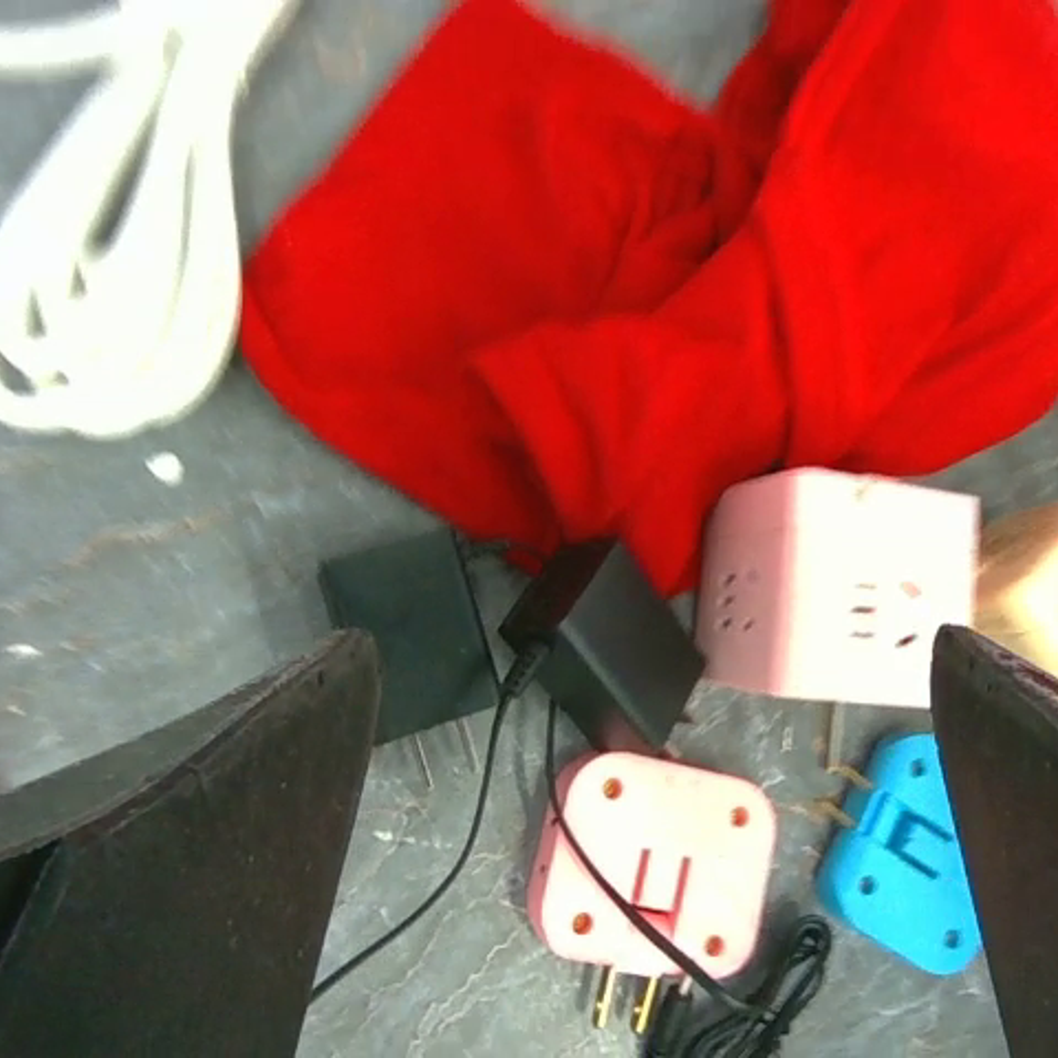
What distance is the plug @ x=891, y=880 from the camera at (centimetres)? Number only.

29.1

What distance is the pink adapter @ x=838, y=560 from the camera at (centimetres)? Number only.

24.7

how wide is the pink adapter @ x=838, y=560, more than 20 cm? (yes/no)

No.

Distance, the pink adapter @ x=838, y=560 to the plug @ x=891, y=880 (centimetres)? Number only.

11.1

